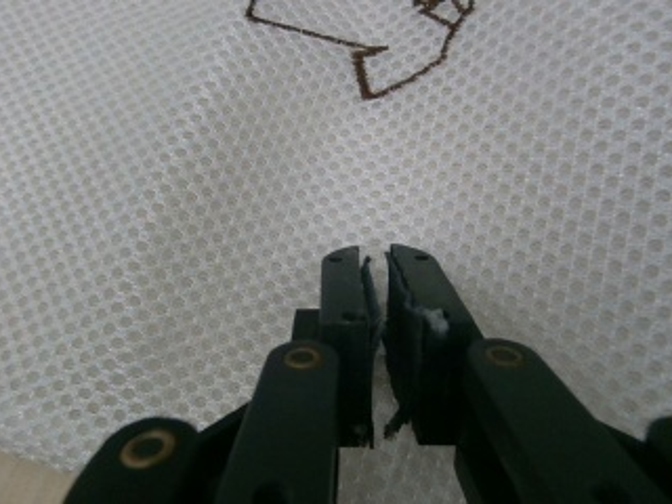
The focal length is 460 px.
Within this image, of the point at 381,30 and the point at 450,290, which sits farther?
the point at 381,30

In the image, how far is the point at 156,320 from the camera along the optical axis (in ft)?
0.44

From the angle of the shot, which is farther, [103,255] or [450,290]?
[103,255]

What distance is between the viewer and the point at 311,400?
6.1cm

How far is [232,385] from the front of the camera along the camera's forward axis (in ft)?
0.39

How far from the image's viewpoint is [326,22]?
157 millimetres

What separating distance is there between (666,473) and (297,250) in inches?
4.04

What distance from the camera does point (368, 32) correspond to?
156 mm

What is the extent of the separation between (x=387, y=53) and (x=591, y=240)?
0.289ft

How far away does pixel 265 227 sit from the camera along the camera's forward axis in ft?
0.46

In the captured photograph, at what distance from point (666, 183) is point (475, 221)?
5.2 centimetres

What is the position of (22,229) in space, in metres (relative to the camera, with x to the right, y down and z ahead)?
(-0.101, -0.007, 0.145)

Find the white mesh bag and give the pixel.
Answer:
(154, 211)

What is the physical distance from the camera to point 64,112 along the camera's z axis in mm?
156

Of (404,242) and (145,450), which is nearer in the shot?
(145,450)

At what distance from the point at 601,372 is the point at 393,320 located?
6.2 cm

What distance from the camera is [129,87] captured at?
157 mm

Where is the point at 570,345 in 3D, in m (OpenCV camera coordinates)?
(0.062, 0.025, 0.119)
